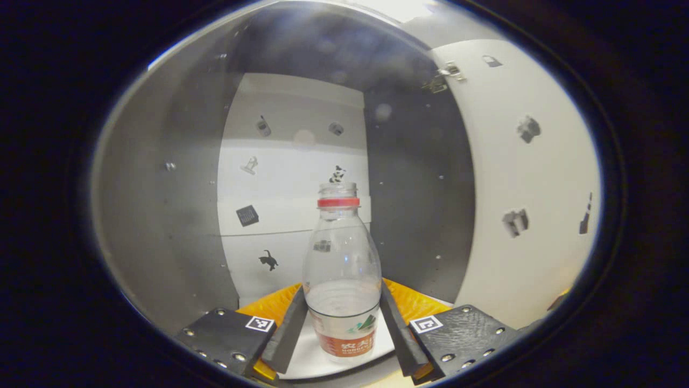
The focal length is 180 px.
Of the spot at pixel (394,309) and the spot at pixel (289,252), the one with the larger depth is the spot at pixel (289,252).
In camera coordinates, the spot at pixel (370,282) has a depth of 10 cm.
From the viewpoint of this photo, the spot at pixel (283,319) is 8 cm away.
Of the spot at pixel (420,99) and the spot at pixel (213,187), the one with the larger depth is the spot at pixel (420,99).
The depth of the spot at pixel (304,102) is 37 cm.
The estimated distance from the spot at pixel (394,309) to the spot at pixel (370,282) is 3 cm.
